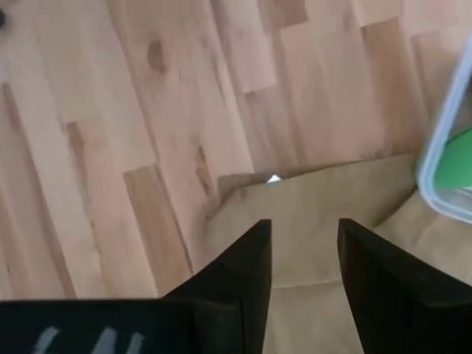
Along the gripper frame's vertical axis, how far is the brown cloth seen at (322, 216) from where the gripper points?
0.089 m down
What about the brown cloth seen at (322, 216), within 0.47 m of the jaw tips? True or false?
True
